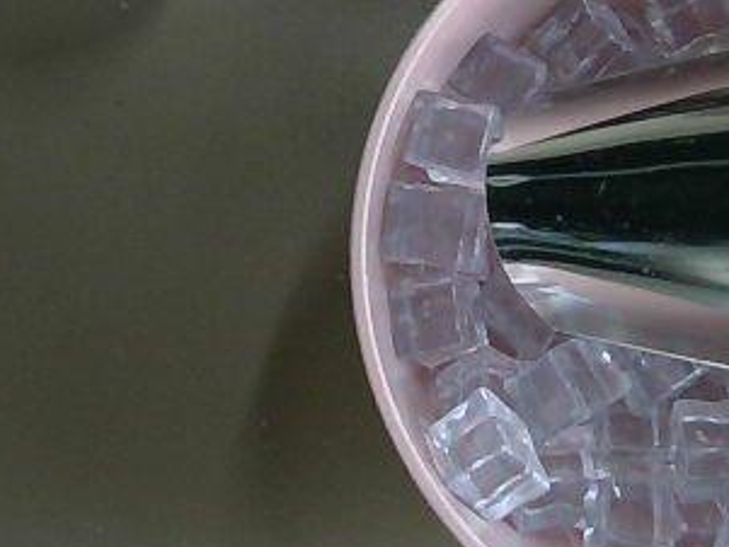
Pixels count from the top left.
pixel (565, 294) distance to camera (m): 0.281
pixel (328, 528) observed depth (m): 0.348
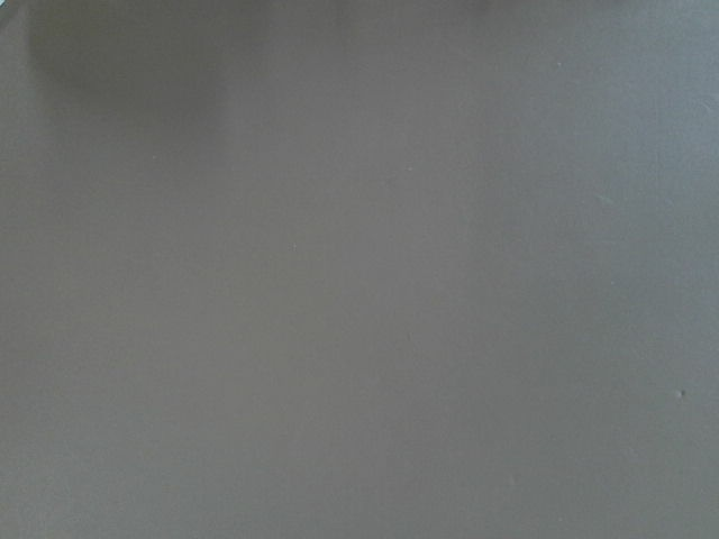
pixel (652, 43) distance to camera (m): 0.338
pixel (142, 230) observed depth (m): 0.316
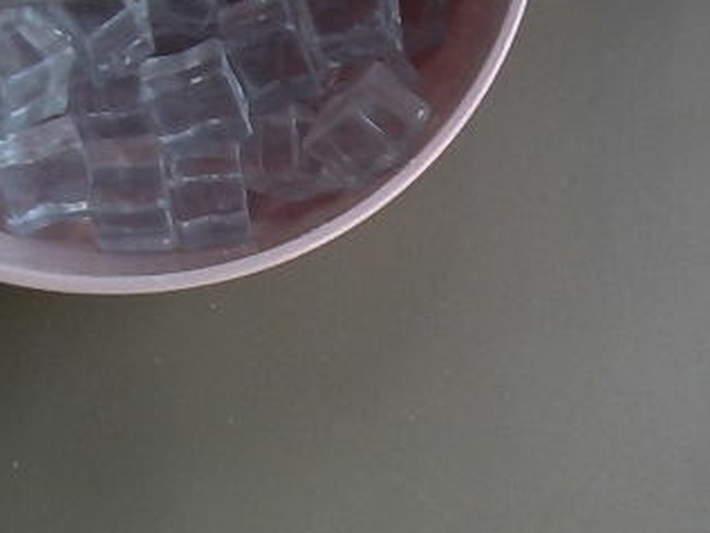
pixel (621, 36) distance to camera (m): 0.346
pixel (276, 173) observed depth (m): 0.283
